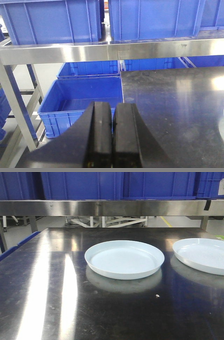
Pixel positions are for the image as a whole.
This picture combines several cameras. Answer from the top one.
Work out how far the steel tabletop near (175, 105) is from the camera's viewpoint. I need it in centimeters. It's roughly 44.3 cm from the lens.
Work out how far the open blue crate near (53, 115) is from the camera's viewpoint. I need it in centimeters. It's roughly 83.9 cm from the lens.
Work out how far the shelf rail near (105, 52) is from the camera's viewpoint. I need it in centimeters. It's roughly 59.9 cm from the lens.
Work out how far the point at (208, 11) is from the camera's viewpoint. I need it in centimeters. It's roughly 69.3 cm from the lens.
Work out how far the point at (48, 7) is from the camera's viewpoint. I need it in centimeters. It's roughly 57.3 cm from the lens.
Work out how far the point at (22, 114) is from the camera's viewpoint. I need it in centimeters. It's roughly 74.9 cm from the lens.
